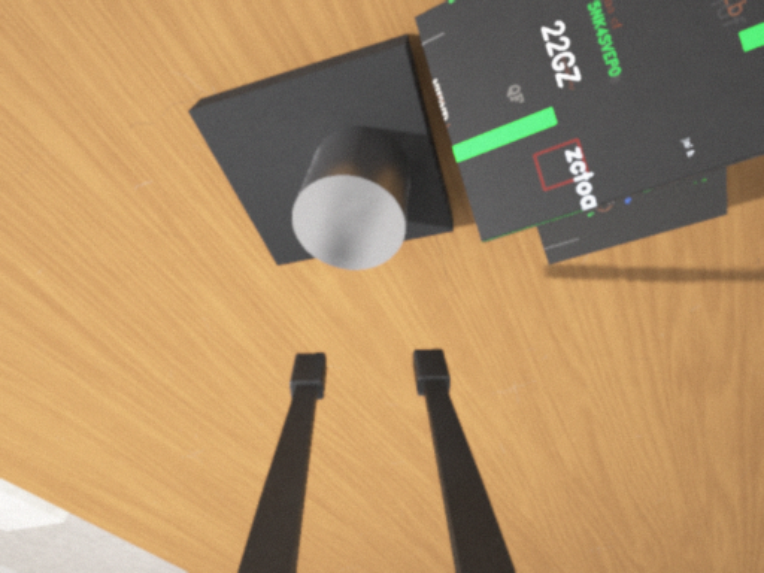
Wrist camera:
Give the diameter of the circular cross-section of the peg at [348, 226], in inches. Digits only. 1.6
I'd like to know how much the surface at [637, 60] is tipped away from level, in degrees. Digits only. 40
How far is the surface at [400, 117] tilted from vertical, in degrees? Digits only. 90
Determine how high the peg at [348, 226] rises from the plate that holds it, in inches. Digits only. 1.5
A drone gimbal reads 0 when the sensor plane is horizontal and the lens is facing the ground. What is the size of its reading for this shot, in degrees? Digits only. 43
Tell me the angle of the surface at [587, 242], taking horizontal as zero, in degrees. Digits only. 0
